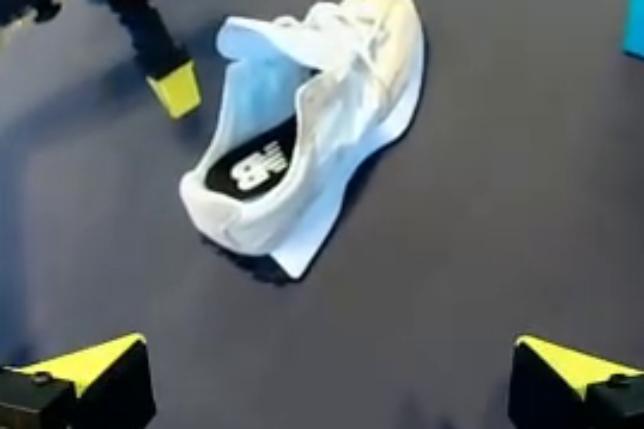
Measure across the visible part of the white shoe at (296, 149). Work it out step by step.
Physical size ≈ 20.6 cm
Opposite edges: (270, 254), (334, 5)
Size in pixels = √((334 − 270)² + (254 − 5)²) = 257 px
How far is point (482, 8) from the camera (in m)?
0.470
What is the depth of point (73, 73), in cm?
68.3
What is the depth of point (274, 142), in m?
0.400
